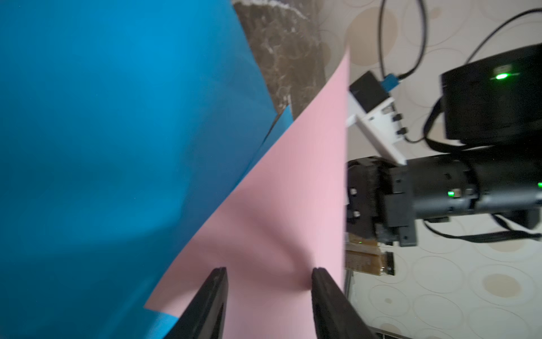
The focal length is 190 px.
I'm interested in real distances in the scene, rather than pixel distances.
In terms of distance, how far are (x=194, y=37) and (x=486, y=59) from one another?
211mm

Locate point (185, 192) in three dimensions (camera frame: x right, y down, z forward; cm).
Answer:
(-4.4, 1.1, 10.2)

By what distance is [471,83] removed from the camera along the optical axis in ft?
0.50

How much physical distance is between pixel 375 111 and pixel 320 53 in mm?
275

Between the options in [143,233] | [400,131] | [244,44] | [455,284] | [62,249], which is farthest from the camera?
[455,284]

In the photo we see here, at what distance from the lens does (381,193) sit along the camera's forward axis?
16.4 cm

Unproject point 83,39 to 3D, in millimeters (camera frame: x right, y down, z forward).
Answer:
(-67, -44, 68)

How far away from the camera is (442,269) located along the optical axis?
480 mm

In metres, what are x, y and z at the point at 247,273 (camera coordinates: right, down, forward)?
(-0.012, 0.053, 0.104)

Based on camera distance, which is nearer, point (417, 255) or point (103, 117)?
point (103, 117)

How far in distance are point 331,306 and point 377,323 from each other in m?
0.75

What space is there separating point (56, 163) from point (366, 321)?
82.7cm

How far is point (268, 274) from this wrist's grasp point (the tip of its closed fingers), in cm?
1.0

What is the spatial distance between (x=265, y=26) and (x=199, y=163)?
0.16 meters

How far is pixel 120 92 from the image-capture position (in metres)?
0.08

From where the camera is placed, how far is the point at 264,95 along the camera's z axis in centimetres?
18.2

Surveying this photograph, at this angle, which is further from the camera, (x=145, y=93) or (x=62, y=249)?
(x=145, y=93)

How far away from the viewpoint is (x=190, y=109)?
10.6cm

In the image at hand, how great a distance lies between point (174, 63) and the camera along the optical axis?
0.323 feet

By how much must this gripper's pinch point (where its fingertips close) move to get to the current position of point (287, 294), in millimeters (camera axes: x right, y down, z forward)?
(10, 14, 9)

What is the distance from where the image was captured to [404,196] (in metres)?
0.15

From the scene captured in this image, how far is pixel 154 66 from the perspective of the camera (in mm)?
89

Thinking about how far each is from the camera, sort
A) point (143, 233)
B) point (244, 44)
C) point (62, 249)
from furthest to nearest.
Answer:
point (244, 44), point (143, 233), point (62, 249)

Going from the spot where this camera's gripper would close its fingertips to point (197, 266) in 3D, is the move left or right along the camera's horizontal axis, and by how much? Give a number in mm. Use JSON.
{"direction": "left", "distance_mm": 37}

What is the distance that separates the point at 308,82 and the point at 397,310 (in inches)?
26.15

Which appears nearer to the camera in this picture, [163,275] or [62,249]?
[62,249]

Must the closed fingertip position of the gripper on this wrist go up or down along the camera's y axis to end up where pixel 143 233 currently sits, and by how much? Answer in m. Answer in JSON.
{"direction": "up", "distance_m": 0.024}
